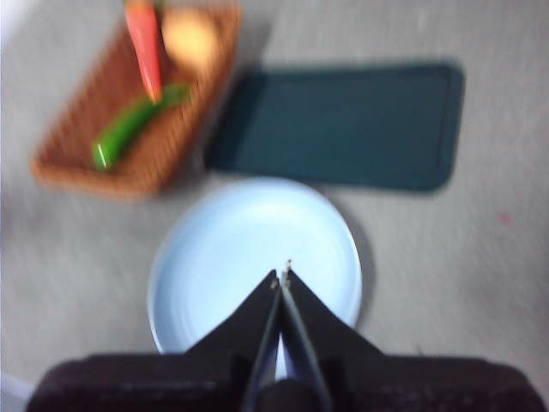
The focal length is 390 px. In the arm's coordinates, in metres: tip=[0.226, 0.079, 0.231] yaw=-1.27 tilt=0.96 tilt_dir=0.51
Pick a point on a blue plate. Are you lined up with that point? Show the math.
Blue plate: at (224, 249)
Going straight down, the gripper lands at: (357, 388)
Offset right in the picture ~ -0.124 m
Offset up in the picture ~ 0.132 m
Picture right, in the arm's axes = (cos(yaw), sin(yaw)) = (cos(-1.27), sin(-1.27)) = (0.296, -0.955)
Picture up, in the arm's axes = (-sin(yaw), cos(yaw)) = (0.955, 0.296)
Move = offset right * picture right + offset up * picture up = -0.124 * (0.296, -0.955) + 0.132 * (0.955, 0.296) = (0.089, 0.157) m
Target = tip + move = (0.226, 0.079) + (0.089, 0.157) = (0.315, 0.236) m
Distance to move = sqrt(0.089**2 + 0.157**2) = 0.180 m
Lined up (within 0.02 m)? 0.180 >= 0.02, so no
